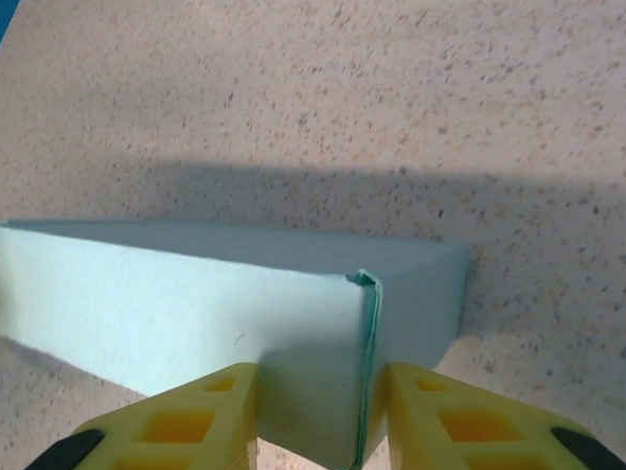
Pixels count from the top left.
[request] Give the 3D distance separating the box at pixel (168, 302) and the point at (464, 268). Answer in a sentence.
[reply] The box at pixel (168, 302) and the point at (464, 268) sit about 0.116 m from each other.
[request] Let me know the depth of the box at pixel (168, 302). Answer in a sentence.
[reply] From the lens, the box at pixel (168, 302) is about 0.109 m away.
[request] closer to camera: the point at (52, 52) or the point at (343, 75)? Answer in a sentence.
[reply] For the point at (52, 52) versus the point at (343, 75), closer to the camera is the point at (343, 75).
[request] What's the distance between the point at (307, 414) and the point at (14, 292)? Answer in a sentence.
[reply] Measured point to point, the point at (307, 414) and the point at (14, 292) are 0.124 m apart.
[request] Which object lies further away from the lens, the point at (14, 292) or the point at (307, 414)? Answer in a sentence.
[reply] From the camera's viewpoint, the farther of the point at (14, 292) and the point at (307, 414) is the point at (14, 292).
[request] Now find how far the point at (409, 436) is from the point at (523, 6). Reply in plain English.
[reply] Straight-line distance, the point at (523, 6) to the point at (409, 436): 0.210 m.
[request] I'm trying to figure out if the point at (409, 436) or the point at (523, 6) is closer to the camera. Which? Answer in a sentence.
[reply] In the comparison between the point at (409, 436) and the point at (523, 6), the closer to the camera is the point at (409, 436).
